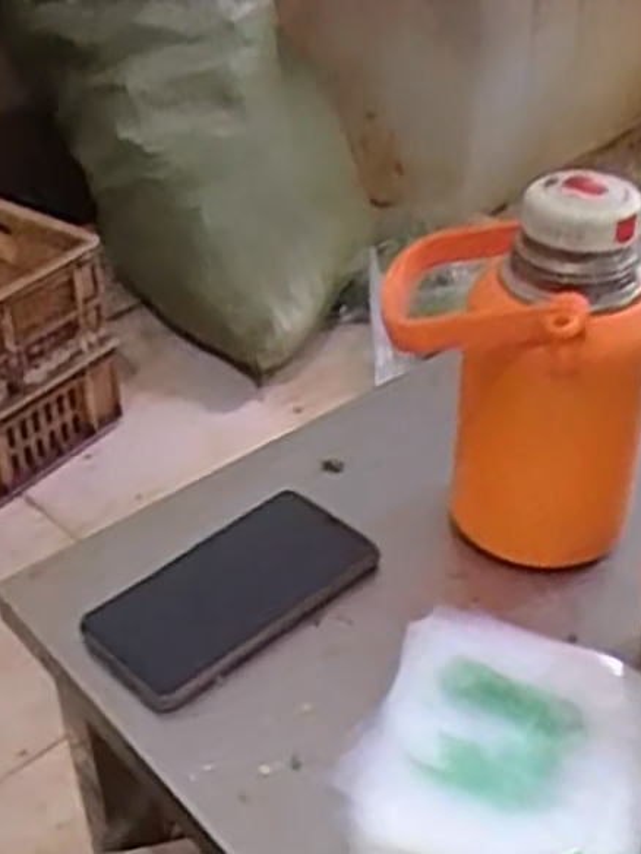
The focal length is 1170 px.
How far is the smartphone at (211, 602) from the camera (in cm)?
61.0
